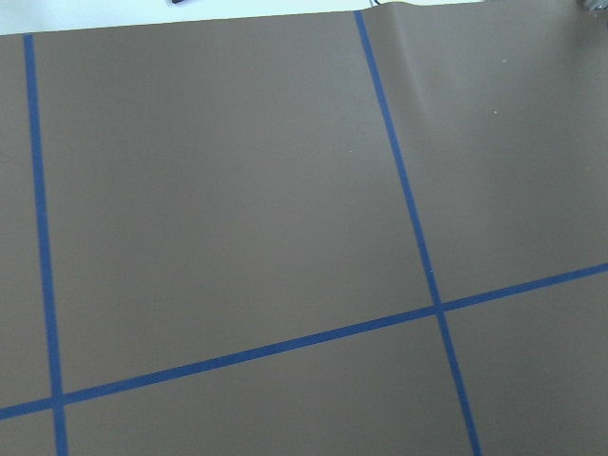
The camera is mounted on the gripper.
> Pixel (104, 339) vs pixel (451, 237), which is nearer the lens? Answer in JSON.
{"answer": "pixel (104, 339)"}
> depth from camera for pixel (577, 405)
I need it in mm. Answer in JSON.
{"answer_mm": 517}
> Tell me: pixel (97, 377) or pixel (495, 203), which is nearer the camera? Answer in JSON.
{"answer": "pixel (97, 377)"}
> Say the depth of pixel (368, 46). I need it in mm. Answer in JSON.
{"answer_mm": 566}
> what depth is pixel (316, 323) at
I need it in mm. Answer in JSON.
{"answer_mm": 475}
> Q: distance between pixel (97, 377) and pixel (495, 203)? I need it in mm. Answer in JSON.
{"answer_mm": 490}
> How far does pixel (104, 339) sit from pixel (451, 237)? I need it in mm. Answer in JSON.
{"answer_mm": 398}
